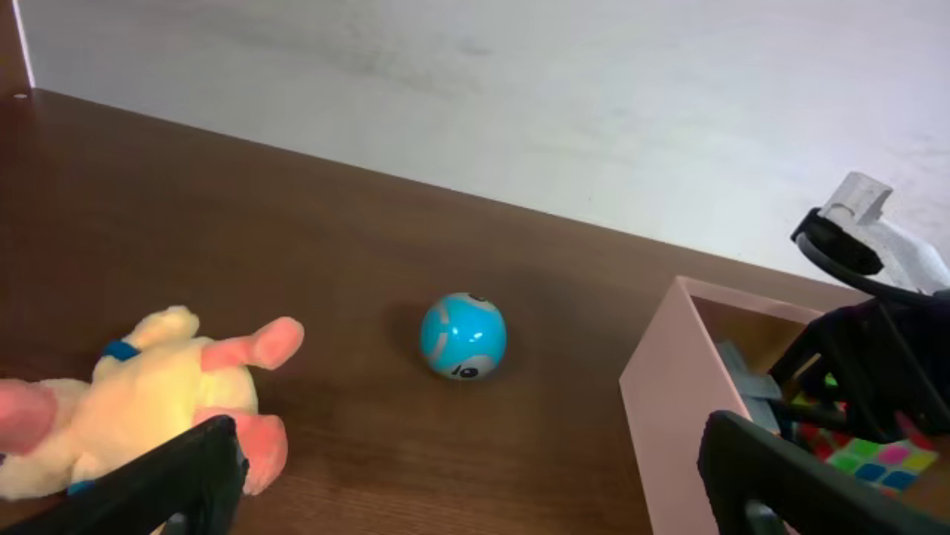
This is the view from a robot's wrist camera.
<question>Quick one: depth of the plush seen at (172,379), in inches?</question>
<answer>~8.3in</answer>
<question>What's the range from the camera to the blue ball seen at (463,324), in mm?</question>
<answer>~312mm</answer>
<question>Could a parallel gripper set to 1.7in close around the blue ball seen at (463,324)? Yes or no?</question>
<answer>no</answer>
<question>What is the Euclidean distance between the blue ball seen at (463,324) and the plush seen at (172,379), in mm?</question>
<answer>~162mm</answer>
